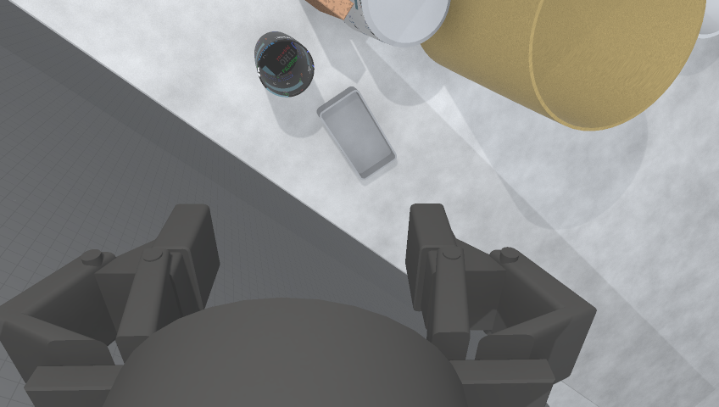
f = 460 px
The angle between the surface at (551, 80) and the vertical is 1°.
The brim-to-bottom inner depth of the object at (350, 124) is 0.6in.
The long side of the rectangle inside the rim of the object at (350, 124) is 3.6in.
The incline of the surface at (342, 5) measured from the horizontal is 0°.
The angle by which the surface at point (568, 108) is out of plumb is 1°.
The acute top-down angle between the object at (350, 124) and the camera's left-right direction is 59°.
